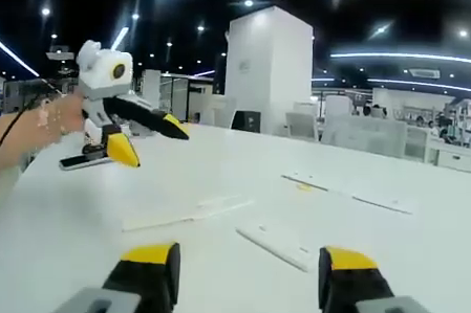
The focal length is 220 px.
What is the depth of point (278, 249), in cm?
20.0
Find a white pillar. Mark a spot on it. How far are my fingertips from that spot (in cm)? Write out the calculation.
Where the fingertips would meet: at (264, 232), depth ≈ 12.8 cm
White pillar: at (270, 53), depth ≈ 292.9 cm
Forward = object depth − fingertip depth = 292.9 − 12.8 = 280.1 cm
Right of the fingertips ≈ 32.7 cm
Down from the fingertips ≈ -131.6 cm
Straight-line distance = √(forward² + right² + down²) = √(280.1² + 32.7² + (-131.6)²) = 311.2 cm
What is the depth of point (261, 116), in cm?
313.8
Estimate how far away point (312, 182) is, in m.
0.401
